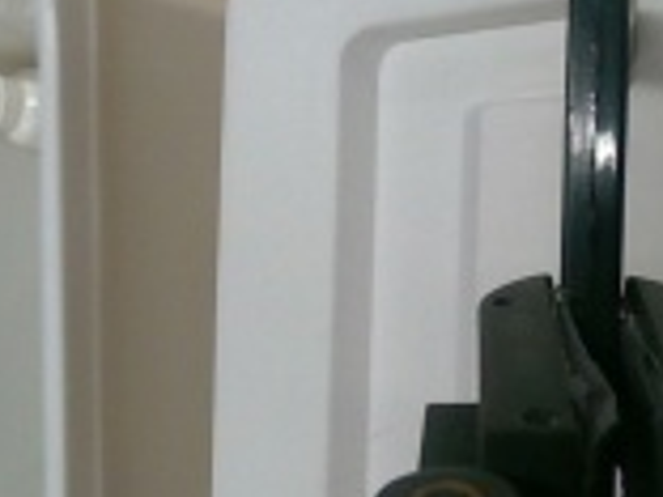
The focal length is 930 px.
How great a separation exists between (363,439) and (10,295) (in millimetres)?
241

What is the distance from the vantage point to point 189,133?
27.1 centimetres

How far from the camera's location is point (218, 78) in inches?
11.04

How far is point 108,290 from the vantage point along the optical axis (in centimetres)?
24.8

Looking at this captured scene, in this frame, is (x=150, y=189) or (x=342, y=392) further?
(x=150, y=189)

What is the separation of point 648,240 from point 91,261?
14.0 centimetres

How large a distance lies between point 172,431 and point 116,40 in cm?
10.4

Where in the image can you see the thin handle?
[597,112]

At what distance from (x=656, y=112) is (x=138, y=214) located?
0.143m

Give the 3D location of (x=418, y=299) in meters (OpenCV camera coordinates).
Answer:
(0.019, 0.011, 0.202)

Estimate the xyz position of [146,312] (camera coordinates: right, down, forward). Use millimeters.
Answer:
(-47, 17, 258)

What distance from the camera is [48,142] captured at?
0.778ft

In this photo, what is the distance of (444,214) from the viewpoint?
198mm

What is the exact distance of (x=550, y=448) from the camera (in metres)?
0.075

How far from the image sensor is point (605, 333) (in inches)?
3.96

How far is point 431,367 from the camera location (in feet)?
0.652
